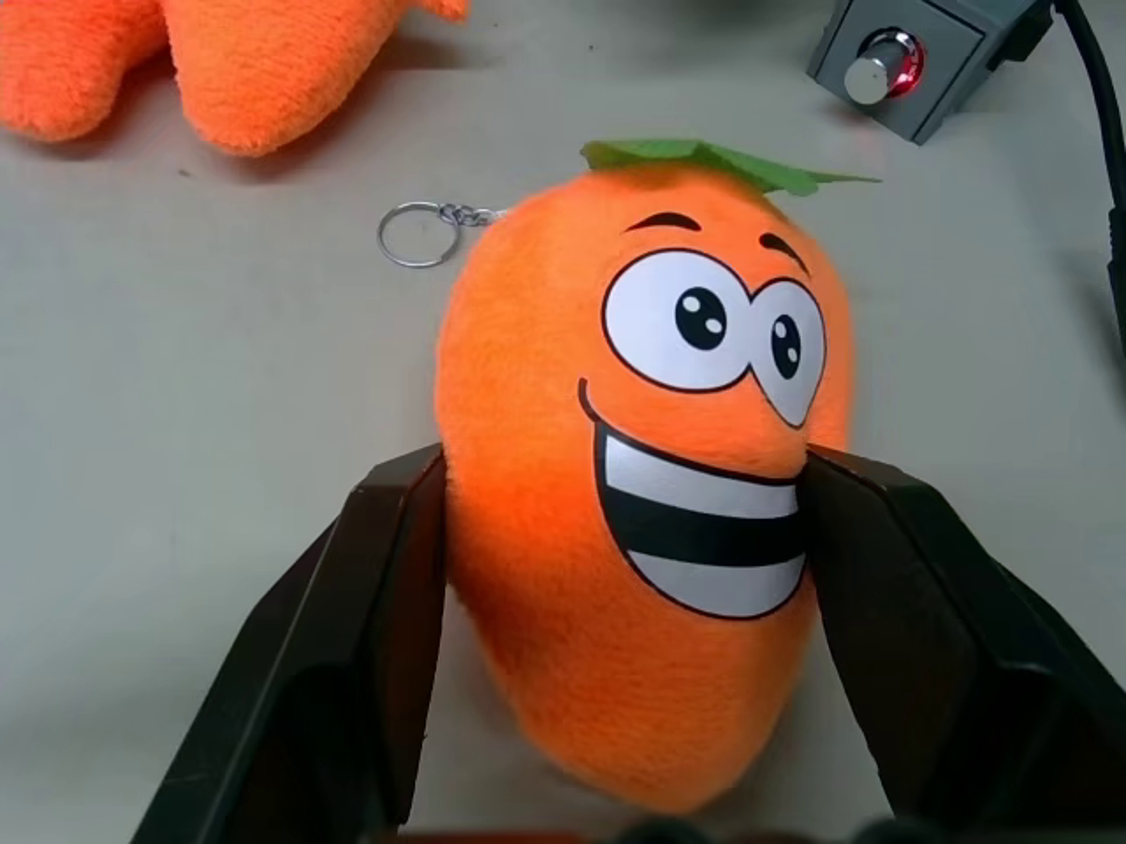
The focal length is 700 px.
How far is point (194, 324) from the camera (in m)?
0.129
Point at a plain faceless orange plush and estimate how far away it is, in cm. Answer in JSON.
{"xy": [646, 343], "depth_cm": 9.2}
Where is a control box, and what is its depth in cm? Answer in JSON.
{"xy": [905, 60], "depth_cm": 17.3}
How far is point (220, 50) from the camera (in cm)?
13.5
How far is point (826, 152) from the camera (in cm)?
17.7
